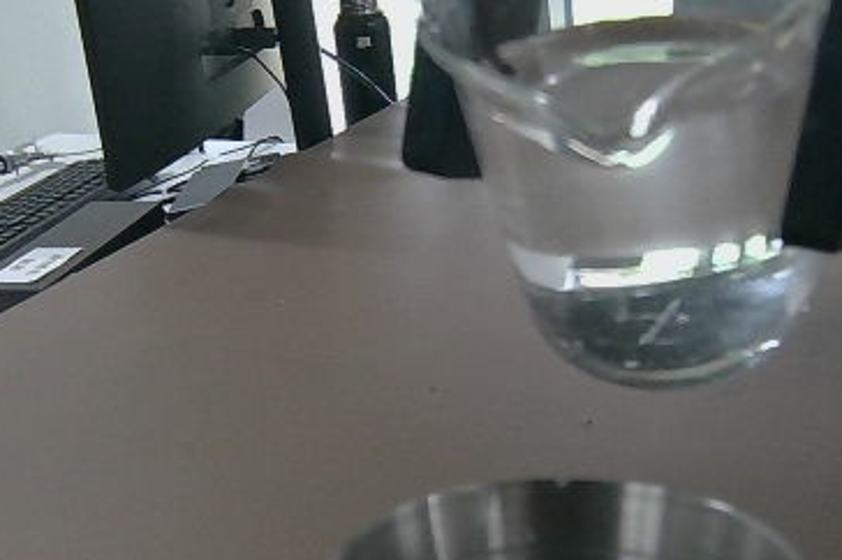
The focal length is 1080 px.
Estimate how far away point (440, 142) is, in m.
0.150
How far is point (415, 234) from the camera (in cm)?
83.6
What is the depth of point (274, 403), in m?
0.601
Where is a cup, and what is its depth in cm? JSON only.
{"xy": [625, 3], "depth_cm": 13.0}
